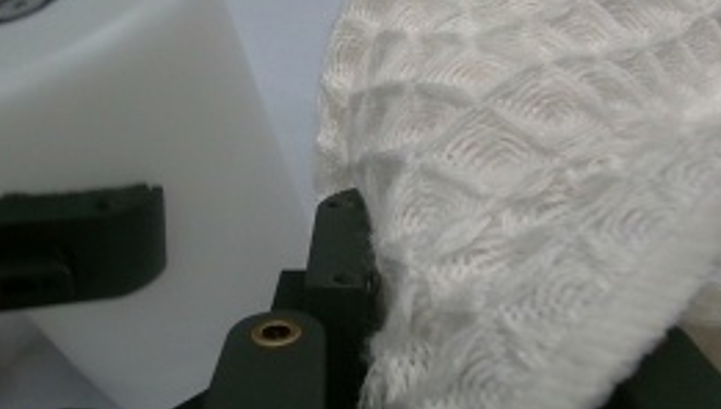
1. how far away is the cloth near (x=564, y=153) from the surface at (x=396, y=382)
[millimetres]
36 millimetres
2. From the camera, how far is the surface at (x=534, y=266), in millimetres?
69 millimetres
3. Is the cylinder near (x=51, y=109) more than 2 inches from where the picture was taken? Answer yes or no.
Yes
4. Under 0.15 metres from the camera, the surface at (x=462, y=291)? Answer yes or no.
Yes
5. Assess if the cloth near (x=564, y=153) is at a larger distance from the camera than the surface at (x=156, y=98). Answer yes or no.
No
